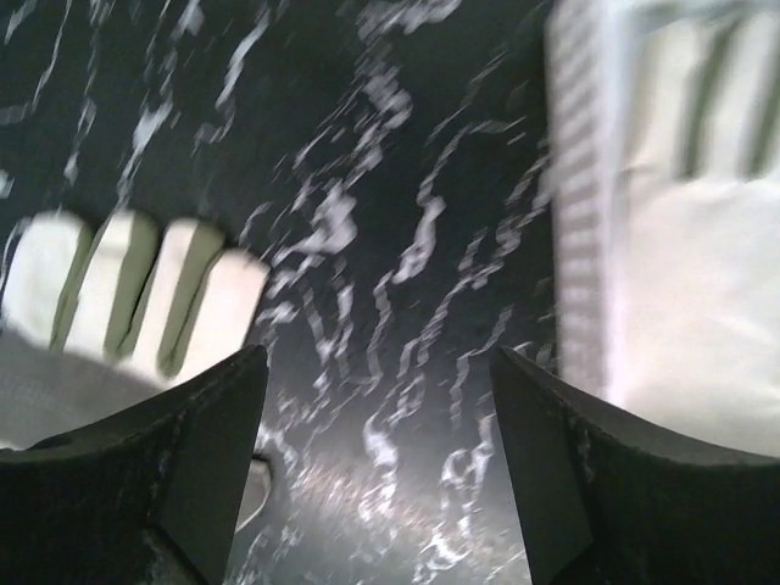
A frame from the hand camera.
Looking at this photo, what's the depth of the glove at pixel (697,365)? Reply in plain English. Roughly 268 millimetres from the viewpoint.
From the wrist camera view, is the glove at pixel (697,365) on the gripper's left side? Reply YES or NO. NO
